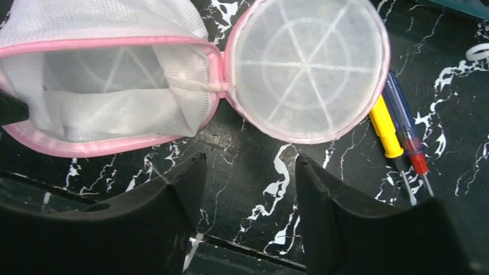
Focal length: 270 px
With respect to the bag at (143, 103), the fingertips show up on the right side of the frame.
If the screwdriver at (391, 94) were picked up and set down at the bag at (143, 103), it would have traveled across the image to the left.
